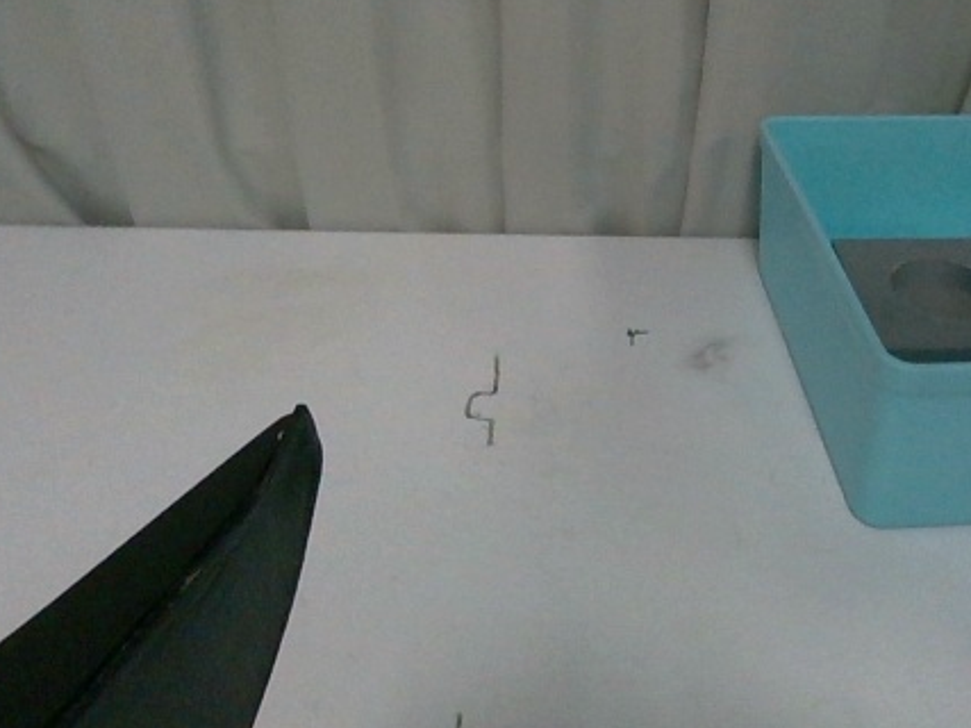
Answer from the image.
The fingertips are 26.3 cm off the table.
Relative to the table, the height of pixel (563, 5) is 16.7 cm.
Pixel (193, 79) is 12.1 cm above the table.
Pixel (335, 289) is 0.0 cm above the table.
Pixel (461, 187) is 3.7 cm above the table.
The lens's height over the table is 33.6 cm.
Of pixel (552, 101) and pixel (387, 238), pixel (552, 101) is higher.
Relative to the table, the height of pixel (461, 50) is 13.6 cm.
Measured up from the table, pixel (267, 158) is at 5.7 cm.
